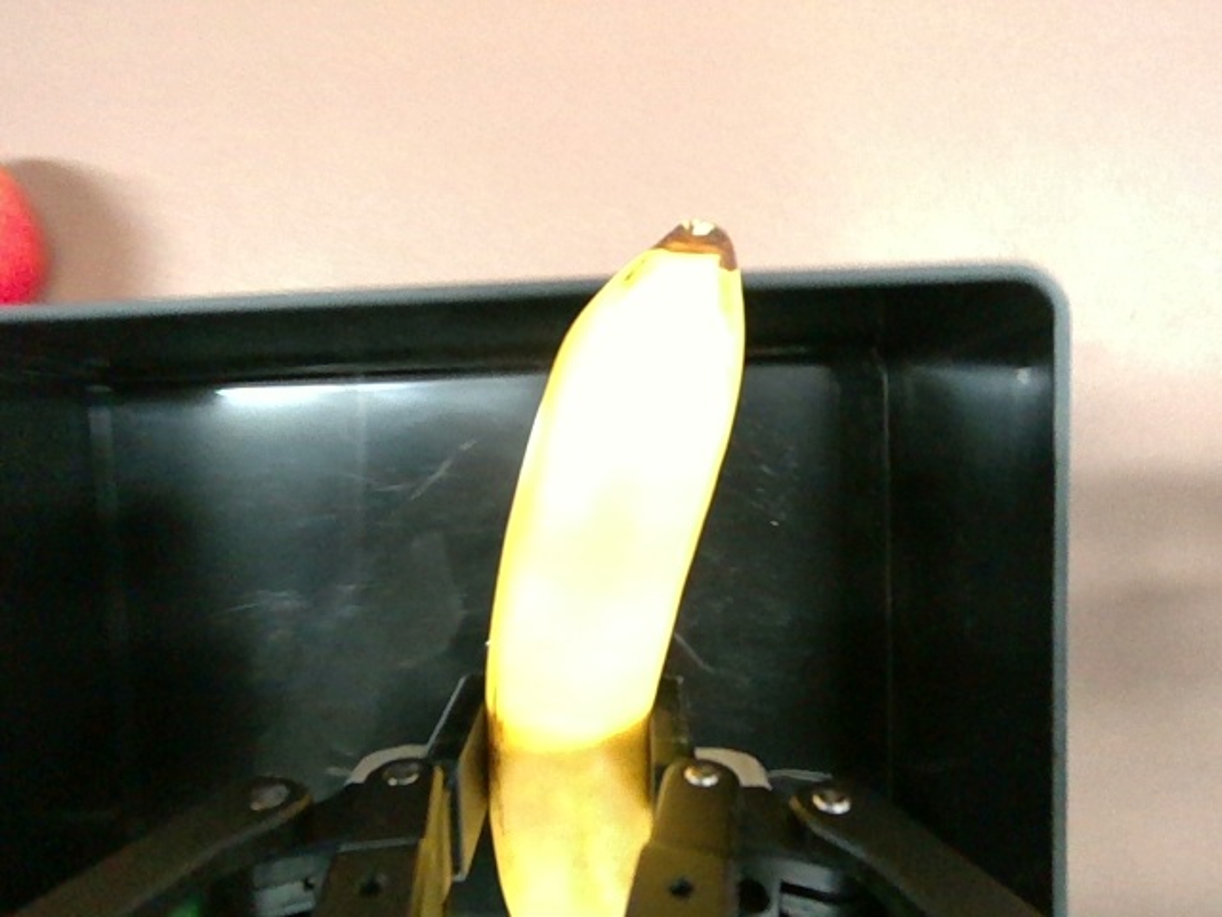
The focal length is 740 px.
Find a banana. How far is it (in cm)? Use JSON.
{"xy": [634, 419], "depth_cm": 12.6}
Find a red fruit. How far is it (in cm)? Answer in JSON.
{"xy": [23, 258], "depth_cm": 25.6}
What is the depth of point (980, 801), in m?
0.216
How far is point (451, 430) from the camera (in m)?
0.279
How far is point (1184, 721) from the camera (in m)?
0.280
